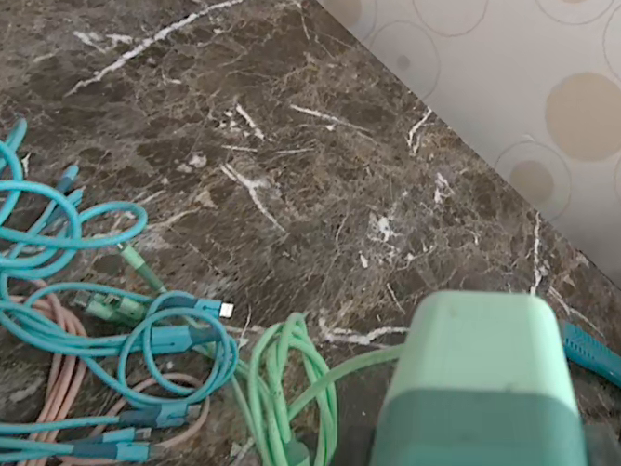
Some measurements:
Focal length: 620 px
the depth at the point at (173,397) (centimetres)? A rough figure will do. Digits only.
=> 40
Which is nearest the camera out of the point at (204,339) and the point at (397,102)?
=> point at (204,339)
Guess how far the point at (148,214) is from the lens. In centimetres, please. A rough figure will do. Digits only.
=> 46
How far from the camera would you say the point at (271,172) is (centimetres)? A rough figure will do. Digits only.
=> 54
How far is the point at (3,326) from me, looking through this camera (centimetres)? A rough figure will do. Digits only.
=> 37
Checking: how far is the point at (612,123) from my camera right now (centimetres)? A rough figure will do. Digits only.
=> 67
dist the point at (397,102) to the point at (148,214) (centimetres)? A rough figure will do. Digits only.
=> 32
